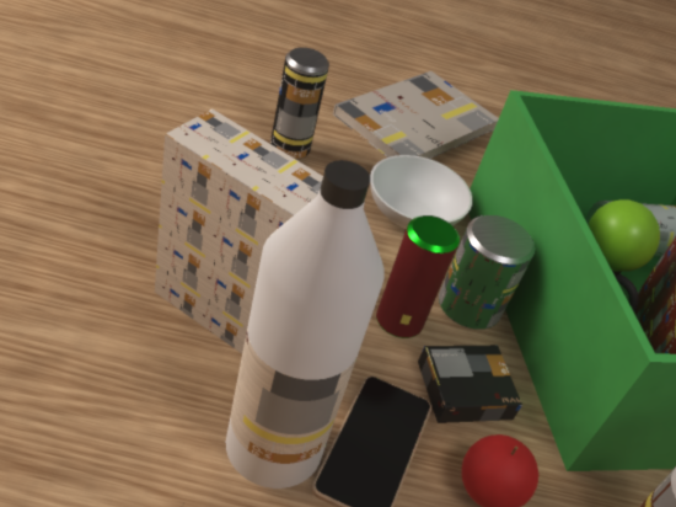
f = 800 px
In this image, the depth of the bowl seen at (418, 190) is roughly 103.1 cm.
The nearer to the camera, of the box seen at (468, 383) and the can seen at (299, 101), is the box.
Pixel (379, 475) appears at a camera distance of 70.9 cm.
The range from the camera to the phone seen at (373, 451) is 72.7 cm.
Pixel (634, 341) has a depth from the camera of 67.4 cm.
